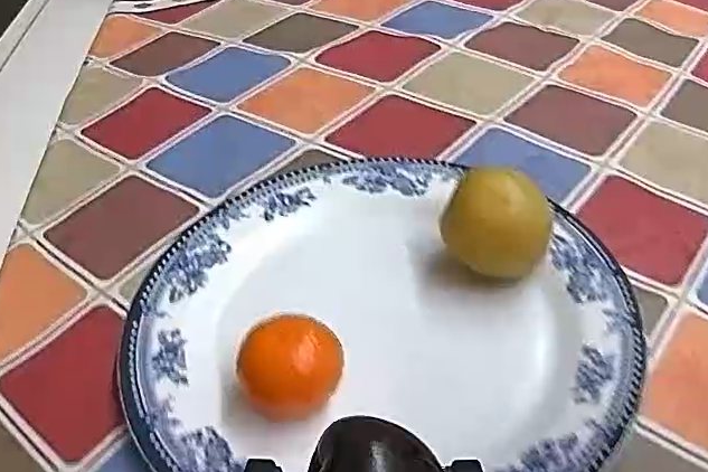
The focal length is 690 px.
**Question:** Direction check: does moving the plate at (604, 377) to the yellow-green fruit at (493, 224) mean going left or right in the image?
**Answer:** Left.

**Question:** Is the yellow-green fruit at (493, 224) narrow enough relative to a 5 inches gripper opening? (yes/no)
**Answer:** Yes.

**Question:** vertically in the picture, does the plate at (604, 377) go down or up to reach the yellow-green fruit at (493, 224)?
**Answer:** Up.

